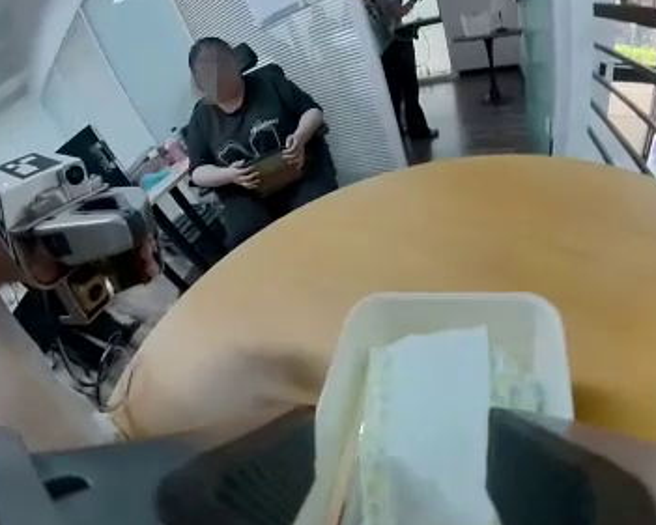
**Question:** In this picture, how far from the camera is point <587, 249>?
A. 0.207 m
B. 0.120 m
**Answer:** A

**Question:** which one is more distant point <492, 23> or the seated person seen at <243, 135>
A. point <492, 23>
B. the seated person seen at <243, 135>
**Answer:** A

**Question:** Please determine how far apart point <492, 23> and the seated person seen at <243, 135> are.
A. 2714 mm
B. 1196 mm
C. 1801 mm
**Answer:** A

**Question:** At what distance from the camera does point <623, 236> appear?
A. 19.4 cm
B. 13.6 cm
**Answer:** A

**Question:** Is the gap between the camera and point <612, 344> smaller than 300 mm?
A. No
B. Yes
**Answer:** B

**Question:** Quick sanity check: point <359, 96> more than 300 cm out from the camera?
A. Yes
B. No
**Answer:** B

